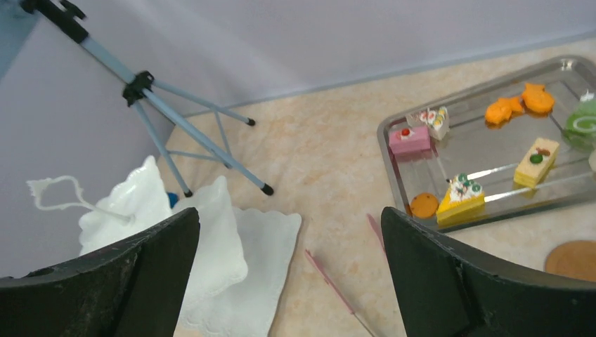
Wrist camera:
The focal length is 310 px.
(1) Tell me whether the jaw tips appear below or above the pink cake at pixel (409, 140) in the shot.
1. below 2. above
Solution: 1.
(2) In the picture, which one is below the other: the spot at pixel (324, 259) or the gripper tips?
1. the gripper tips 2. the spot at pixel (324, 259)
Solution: 2.
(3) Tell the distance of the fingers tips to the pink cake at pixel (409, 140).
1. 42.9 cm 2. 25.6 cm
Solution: 1.
